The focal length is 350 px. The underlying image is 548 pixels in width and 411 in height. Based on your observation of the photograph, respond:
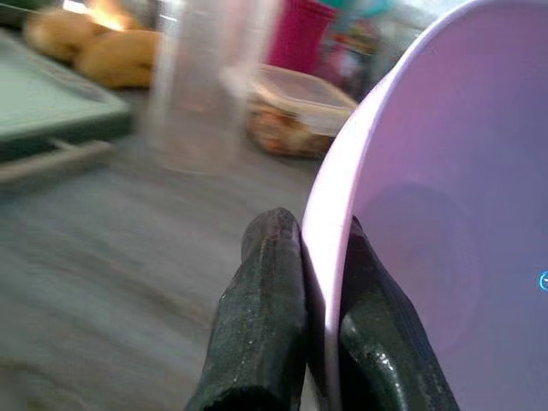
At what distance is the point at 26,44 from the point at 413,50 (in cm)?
42.6

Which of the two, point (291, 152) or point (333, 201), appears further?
point (291, 152)

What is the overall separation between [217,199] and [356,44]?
1.222ft

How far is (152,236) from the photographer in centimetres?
21.7

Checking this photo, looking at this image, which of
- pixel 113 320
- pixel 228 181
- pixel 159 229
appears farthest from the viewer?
pixel 228 181

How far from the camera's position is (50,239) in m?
0.19

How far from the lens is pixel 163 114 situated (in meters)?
0.27

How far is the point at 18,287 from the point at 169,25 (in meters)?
0.19

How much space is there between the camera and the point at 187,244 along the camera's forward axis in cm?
22.1

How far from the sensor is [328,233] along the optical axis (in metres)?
0.07

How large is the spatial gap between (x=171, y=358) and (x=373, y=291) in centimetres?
12.8

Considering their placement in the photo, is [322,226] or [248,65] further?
[248,65]

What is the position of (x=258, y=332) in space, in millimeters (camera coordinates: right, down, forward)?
(-2, 20, 54)

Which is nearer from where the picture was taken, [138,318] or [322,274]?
[322,274]

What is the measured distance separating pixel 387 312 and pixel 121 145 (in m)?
0.29

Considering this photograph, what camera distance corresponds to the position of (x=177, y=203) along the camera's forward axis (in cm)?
25.3

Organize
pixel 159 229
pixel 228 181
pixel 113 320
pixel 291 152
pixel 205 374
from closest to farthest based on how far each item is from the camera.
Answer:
pixel 205 374, pixel 113 320, pixel 159 229, pixel 228 181, pixel 291 152

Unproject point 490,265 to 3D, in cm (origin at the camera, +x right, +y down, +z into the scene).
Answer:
(9.0, 2.6, 14.4)

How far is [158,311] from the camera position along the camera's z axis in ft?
0.57

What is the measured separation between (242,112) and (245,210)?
8.0 centimetres

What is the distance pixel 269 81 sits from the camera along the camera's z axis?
14.21 inches

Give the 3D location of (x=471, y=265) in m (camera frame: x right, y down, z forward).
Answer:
(0.081, 0.026, 0.142)

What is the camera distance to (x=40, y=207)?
8.10 inches
